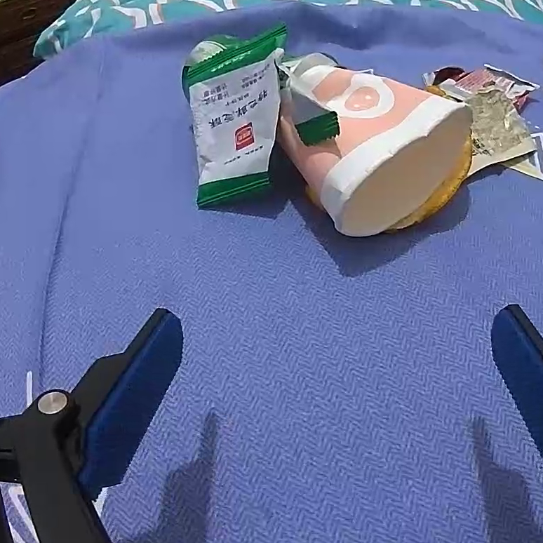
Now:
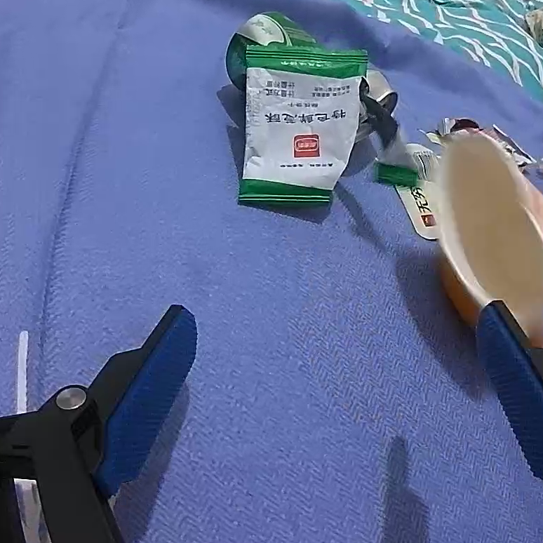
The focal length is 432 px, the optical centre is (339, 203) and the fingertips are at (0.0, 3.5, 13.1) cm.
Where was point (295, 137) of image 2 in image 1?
[234, 133]
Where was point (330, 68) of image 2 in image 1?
[251, 55]
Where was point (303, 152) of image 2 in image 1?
[242, 143]
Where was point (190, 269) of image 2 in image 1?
[160, 290]
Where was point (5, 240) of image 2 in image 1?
[10, 307]
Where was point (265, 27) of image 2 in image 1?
[205, 50]
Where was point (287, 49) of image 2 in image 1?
[216, 57]
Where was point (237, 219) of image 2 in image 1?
[205, 234]
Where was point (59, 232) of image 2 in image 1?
[50, 287]
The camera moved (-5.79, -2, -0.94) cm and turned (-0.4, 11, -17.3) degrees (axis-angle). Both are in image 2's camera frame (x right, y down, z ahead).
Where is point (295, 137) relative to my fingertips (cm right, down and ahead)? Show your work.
In image 1: (234, 133)
Lens distortion: small
With the camera's turn undone = (234, 133) rotated by (0.4, -11, 17.3) degrees = (170, 83)
Disparity in x = 170 − 295 = -125 px
Pixels from centre = 170 − 339 = -169 px
Depth = (focal length × move right − pixels from centre × move ahead) / disparity = (432 × (-5.79) − (-169) × (-0.94)) / (-125) = (-2501.28 − 158.86) / (-125) = -2660.14 / (-125) = 21.3 cm
Right of the camera = (x − centre x) × depth / focal length = (295 − 339) × 21.3 / 432 = -2.2 cm
Down from the camera = (y − centre y) × depth / focal length = (137 − 203) × 21.3 / 432 = -3.3 cm
From the fingertips = (right, down, depth) − fingertips = (-2.2, -3.3, 21.3) − (0.0, 3.5, 13.1) = (-2.2, -6.8, 8.2) cm
If I closed now, would that point be between the fingertips? no
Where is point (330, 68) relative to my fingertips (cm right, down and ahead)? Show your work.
In image 1: (251, 55)
Lens distortion: small
With the camera's turn undone = (251, 55) rotated by (0.4, -11, 17.3) degrees = (213, 11)
Disparity in x = 213 − 330 = -117 px
Pixels from centre = 213 − 339 = -126 px
Depth = (focal length × move right − pixels from centre × move ahead) / disparity = (432 × (-5.79) − (-126) × (-0.94)) / (-117) = (-2501.28 − 118.44) / (-117) = -2619.72 / (-117) = 22.4 cm
Right of the camera ≈ -0.5 cm
Down from the camera ≈ -7.2 cm
From the fingertips = (right, down, depth) − fingertips = (-0.5, -7.2, 22.4) − (0.0, 3.5, 13.1) = (-0.5, -10.7, 9.3) cm
If I closed now, would that point be between the fingertips? no
